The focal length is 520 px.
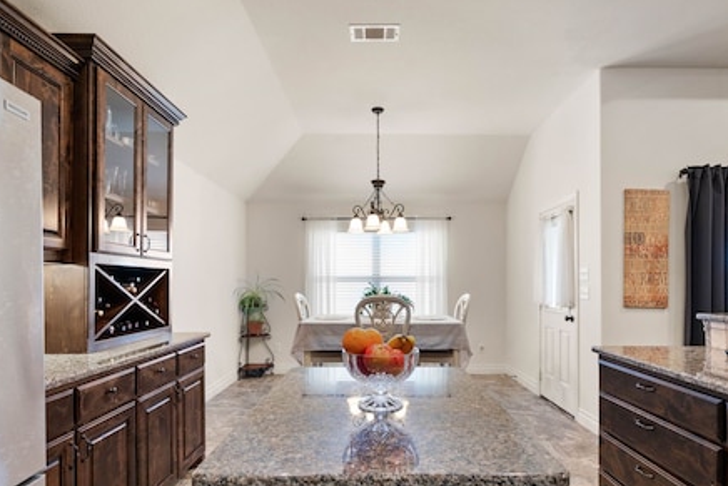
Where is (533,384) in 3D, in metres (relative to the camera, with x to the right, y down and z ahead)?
(1.92, 1.61, 5.69)

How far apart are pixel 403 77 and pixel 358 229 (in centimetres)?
159

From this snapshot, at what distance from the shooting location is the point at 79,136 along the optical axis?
97.0 inches

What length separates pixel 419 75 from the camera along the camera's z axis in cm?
443

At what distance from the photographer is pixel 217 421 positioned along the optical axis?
449 cm

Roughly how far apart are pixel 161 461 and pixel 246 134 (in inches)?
134

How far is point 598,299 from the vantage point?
400 centimetres

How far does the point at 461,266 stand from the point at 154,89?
4.93m

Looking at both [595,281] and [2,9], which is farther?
[595,281]

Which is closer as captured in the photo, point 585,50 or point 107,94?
point 107,94

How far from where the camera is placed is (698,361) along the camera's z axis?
7.13 feet

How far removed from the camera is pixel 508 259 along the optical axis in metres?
6.98

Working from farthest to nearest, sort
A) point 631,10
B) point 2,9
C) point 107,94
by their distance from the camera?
1. point 631,10
2. point 107,94
3. point 2,9

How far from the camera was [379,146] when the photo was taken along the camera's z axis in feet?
20.9

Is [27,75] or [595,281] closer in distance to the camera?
[27,75]

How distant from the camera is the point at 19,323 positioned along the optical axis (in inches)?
52.4

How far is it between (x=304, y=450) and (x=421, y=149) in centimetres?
563

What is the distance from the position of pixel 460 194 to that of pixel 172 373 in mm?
5013

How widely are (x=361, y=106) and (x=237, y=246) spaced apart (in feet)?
8.62

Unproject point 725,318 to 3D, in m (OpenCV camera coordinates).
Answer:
(1.74, 0.36, 2.43)

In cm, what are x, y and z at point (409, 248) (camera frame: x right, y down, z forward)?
(64, 8, 716)

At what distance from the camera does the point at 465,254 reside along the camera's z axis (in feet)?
23.4

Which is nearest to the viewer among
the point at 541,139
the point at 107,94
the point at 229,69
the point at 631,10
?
the point at 107,94
